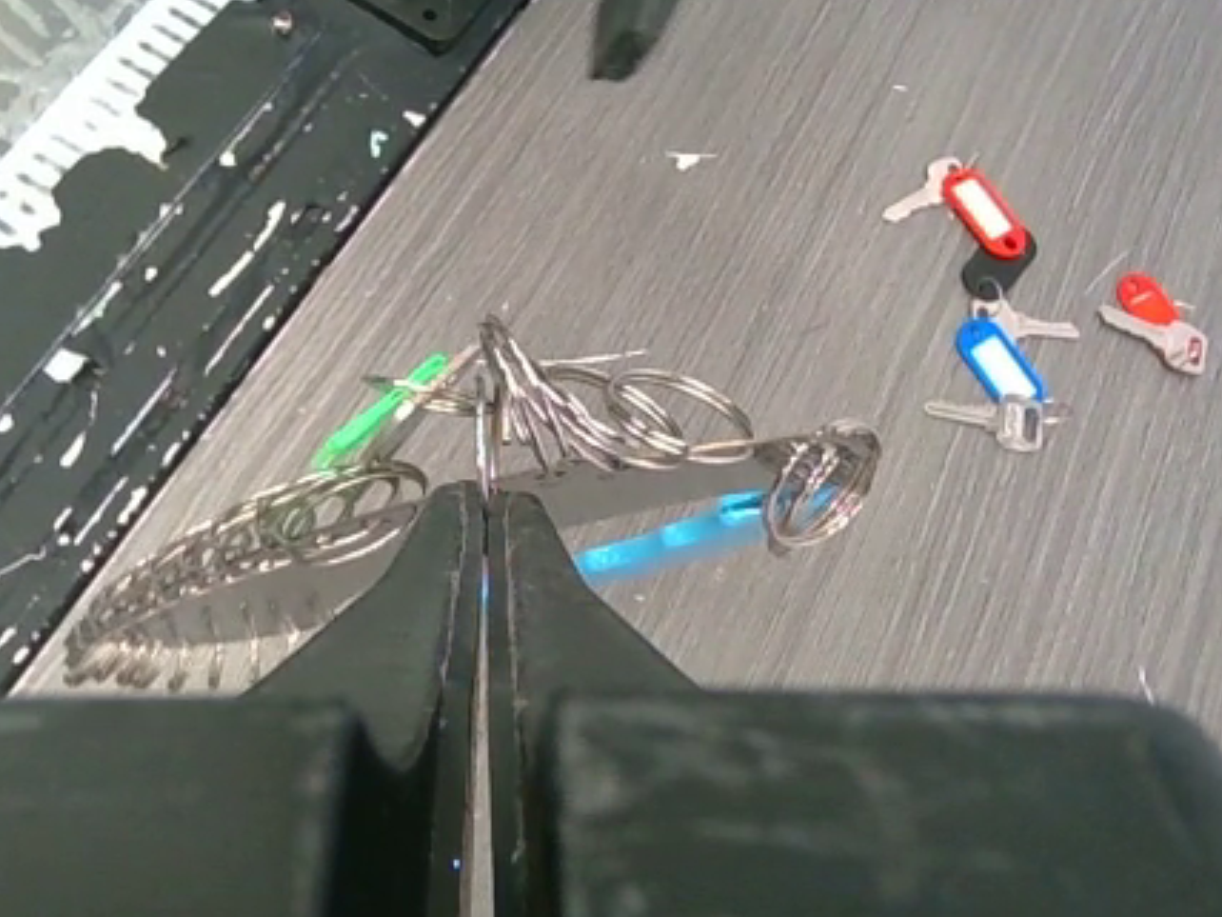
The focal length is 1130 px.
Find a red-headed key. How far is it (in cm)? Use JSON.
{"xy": [969, 189], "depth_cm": 51.5}
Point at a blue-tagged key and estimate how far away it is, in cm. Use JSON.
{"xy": [989, 352], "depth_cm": 48.6}
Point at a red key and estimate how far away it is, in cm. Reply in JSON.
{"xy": [1140, 295], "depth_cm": 51.5}
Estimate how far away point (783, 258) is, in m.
0.491
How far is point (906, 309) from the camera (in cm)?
49.3
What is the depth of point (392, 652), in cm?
9.1
